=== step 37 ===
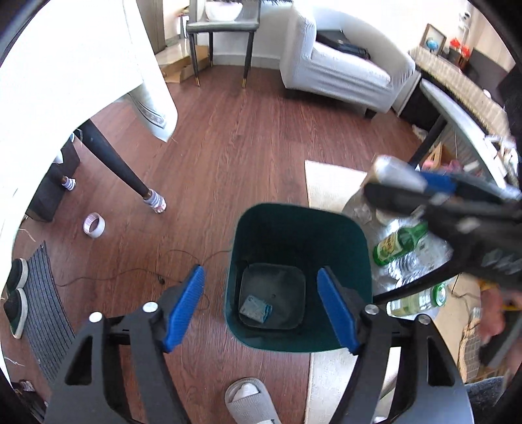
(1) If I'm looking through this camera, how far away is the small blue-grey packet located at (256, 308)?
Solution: 46.6 centimeters
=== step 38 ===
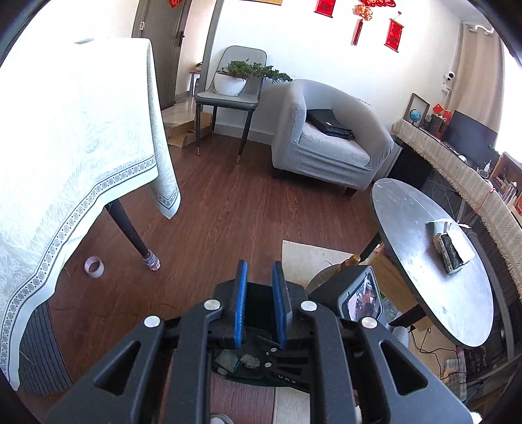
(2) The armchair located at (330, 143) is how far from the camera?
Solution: 104.3 centimeters
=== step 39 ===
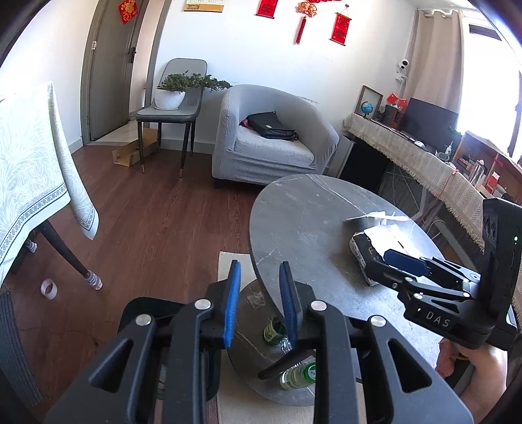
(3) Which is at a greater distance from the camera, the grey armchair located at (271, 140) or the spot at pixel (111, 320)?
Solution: the grey armchair located at (271, 140)
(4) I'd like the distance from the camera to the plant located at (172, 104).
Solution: 109.6 centimeters
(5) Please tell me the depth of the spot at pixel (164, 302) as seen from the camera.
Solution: 37.5 centimeters
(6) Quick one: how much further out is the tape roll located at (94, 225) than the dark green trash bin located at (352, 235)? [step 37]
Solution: 19.8 centimeters
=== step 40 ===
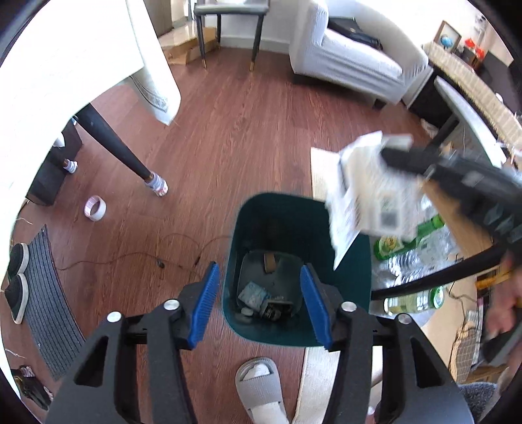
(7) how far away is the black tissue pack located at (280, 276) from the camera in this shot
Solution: 52.6 centimeters
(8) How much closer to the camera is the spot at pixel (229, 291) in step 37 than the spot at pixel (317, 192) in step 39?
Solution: 12.1 centimeters
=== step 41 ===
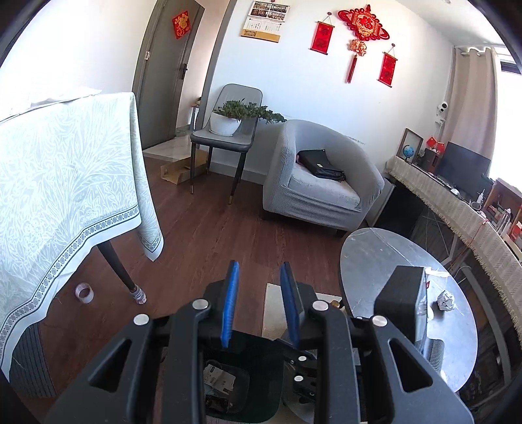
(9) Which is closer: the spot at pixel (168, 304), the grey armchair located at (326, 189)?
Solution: the spot at pixel (168, 304)
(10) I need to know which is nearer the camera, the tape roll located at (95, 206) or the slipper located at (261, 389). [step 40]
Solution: the slipper
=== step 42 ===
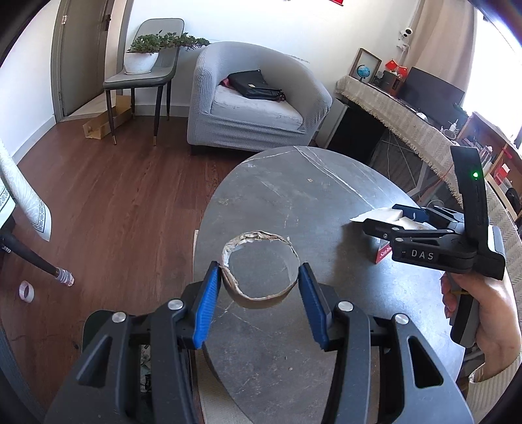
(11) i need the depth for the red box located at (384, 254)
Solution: 20.4 centimeters
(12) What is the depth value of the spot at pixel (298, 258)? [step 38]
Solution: 85.7 centimeters
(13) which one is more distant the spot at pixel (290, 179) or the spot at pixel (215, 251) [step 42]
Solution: the spot at pixel (290, 179)
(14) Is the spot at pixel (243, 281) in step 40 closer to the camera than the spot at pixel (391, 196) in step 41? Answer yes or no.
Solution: yes
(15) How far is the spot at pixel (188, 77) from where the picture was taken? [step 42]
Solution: 112.8 centimeters
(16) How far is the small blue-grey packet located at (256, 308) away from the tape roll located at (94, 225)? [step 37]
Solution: 60.4 centimeters
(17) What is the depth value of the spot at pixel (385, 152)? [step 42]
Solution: 139.5 centimeters
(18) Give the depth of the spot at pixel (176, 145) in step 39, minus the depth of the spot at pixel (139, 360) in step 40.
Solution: 119.8 centimeters
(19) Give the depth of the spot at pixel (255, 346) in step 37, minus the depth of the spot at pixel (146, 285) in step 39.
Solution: -43.0 centimeters
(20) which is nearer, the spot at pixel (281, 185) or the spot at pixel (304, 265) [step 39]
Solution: the spot at pixel (304, 265)
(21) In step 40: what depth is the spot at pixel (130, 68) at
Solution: 17.8 centimeters
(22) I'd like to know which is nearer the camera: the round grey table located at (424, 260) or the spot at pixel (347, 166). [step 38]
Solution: the round grey table located at (424, 260)
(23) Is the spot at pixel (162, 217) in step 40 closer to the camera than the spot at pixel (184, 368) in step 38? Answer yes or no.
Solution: no
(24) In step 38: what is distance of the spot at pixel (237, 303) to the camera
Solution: 8.5 centimeters
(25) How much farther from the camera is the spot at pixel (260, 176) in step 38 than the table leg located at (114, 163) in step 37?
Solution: 92.0 centimeters
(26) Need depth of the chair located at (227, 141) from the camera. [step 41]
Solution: 120.7 centimeters
